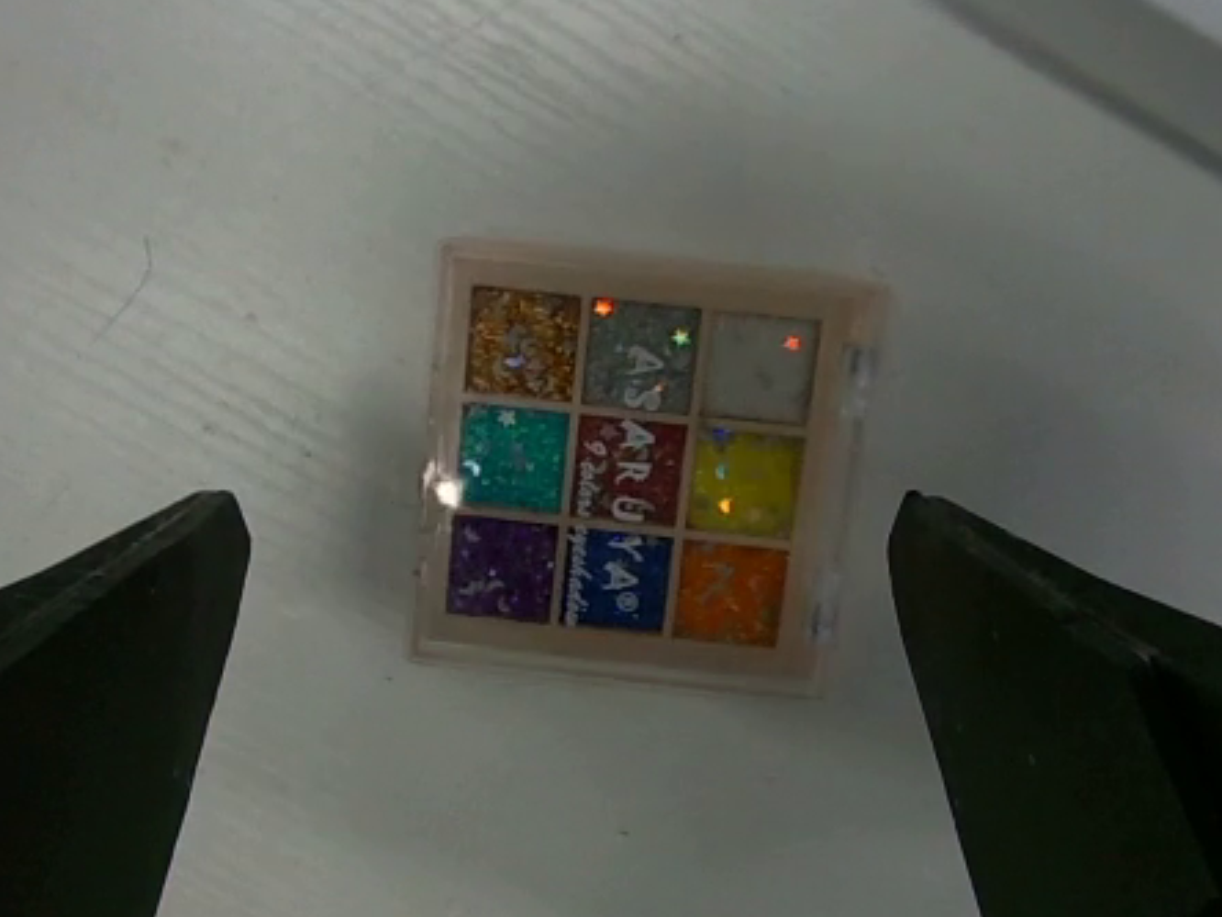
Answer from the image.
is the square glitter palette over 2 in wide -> yep
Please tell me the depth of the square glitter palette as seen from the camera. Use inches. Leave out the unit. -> 7.0
